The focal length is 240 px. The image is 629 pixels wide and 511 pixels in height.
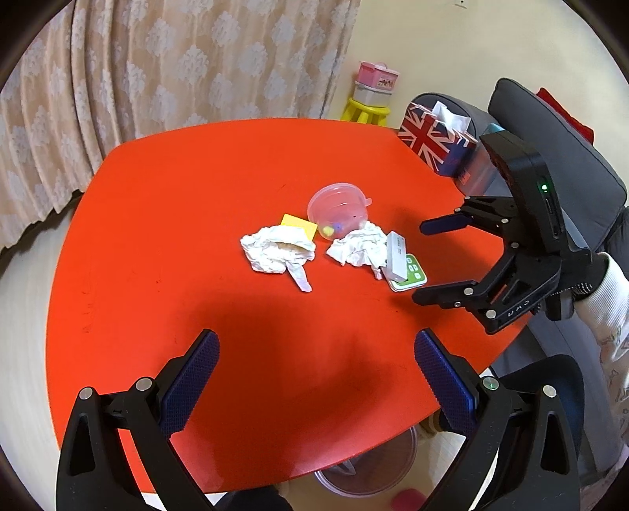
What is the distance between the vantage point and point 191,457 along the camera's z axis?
4.36 inches

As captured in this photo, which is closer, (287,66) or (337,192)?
(337,192)

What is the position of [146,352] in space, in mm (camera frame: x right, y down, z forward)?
(-133, 67, 147)

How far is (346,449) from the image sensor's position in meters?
0.137

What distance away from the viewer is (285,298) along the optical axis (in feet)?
0.661

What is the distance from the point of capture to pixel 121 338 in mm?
145

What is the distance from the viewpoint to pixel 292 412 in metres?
0.148

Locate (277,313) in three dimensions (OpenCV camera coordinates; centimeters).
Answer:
(-3.2, 3.8, 19.2)

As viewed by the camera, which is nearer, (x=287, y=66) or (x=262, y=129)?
(x=262, y=129)

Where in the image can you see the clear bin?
(370, 468)

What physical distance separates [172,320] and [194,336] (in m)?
0.024

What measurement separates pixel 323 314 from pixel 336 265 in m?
0.055

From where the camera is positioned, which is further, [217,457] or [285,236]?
[285,236]

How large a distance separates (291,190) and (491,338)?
0.300 m

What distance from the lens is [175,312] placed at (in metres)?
0.172

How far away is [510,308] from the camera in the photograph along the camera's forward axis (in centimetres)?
11.8

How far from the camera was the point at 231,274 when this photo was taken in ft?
0.669

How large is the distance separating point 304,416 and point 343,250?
14.9 centimetres
